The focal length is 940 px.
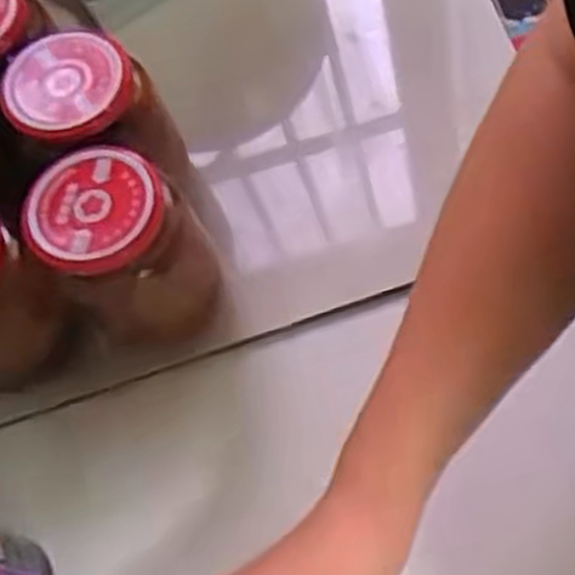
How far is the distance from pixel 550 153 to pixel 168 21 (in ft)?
1.471

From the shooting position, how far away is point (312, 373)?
577 millimetres

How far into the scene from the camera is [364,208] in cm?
209.8

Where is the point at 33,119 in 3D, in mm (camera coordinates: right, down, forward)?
(-135, -92, 545)

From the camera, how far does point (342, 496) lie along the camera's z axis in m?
0.400

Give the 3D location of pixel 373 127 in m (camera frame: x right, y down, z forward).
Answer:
(0.172, -0.318, 1.867)

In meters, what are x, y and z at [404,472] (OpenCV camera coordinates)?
(0.049, 0.077, 0.390)

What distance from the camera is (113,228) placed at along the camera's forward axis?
0.504m

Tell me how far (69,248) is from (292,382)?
15.5cm

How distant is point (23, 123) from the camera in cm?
54.6

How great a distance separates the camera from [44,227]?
51.4cm

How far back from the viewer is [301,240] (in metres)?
2.149

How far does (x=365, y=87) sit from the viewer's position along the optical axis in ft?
5.802

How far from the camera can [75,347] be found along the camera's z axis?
22.81 inches
